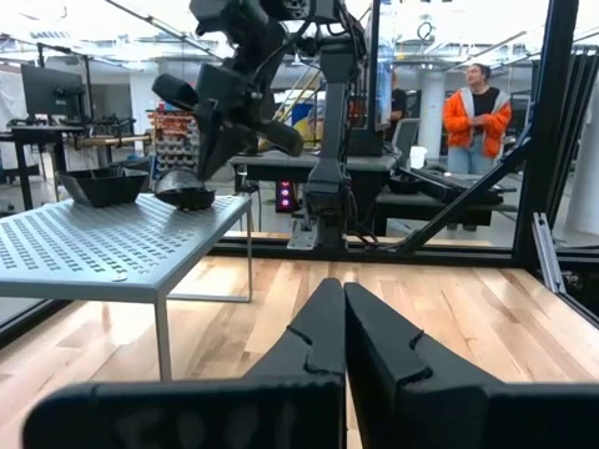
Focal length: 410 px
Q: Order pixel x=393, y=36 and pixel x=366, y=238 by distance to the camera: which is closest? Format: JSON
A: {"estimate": "pixel x=366, y=238"}
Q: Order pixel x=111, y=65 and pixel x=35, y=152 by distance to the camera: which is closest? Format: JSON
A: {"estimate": "pixel x=35, y=152"}
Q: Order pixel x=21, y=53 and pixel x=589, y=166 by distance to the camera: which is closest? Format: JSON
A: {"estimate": "pixel x=589, y=166"}
